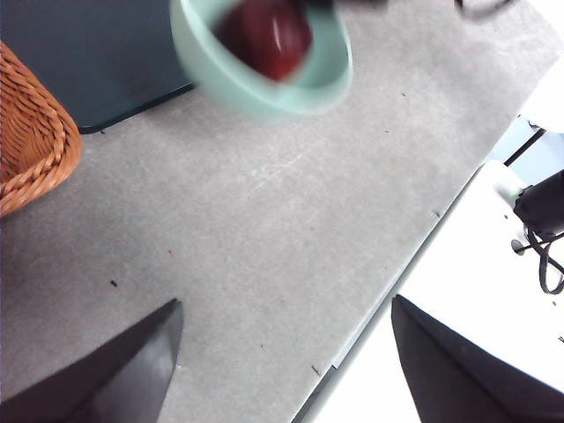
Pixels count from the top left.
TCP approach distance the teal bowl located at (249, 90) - 16 cm.
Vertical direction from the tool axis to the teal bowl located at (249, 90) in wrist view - Up.
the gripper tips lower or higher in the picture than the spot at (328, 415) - Higher.
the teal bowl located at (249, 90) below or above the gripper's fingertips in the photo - Above.
